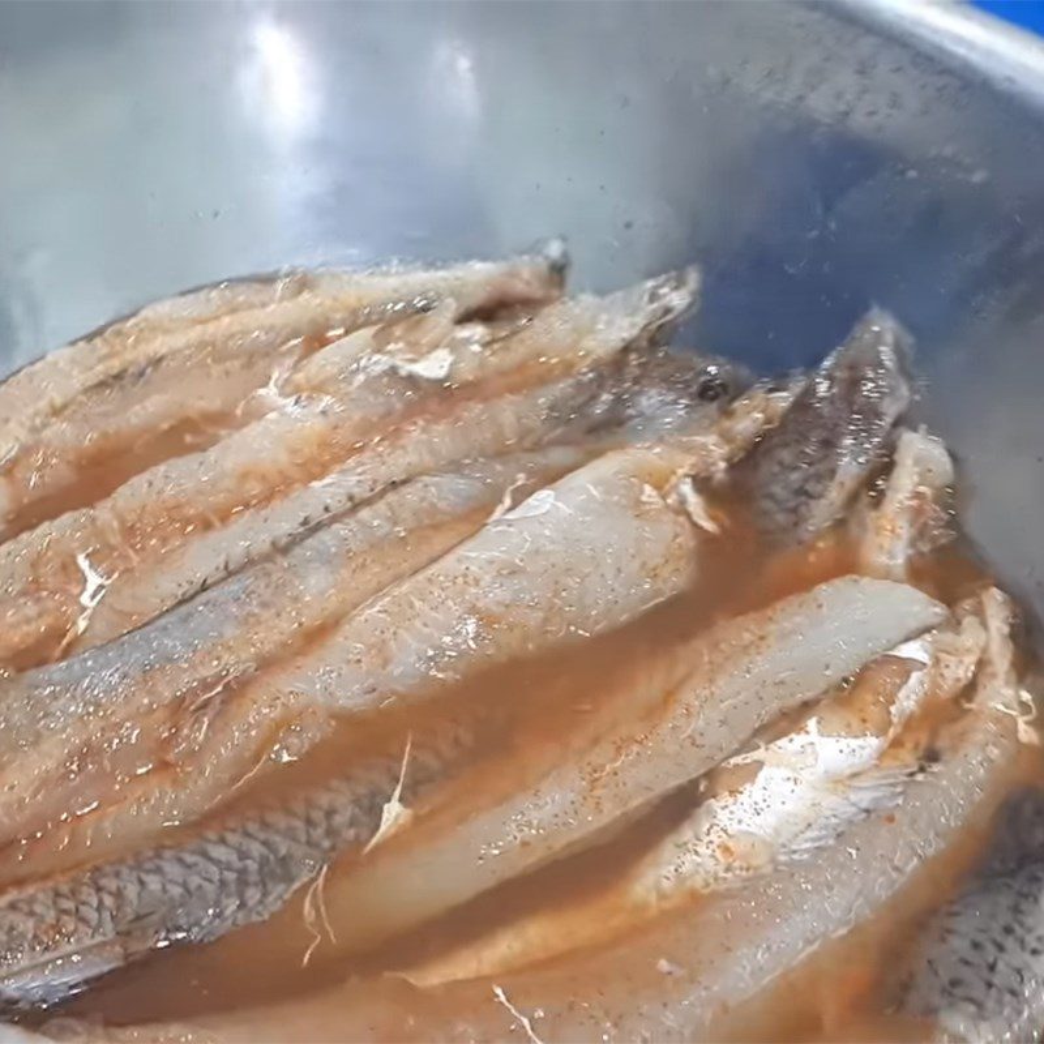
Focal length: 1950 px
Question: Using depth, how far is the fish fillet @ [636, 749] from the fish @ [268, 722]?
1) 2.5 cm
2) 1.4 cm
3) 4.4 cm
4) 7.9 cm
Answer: 4) 7.9 cm

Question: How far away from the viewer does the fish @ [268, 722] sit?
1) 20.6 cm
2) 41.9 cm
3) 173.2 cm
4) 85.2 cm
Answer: 2) 41.9 cm

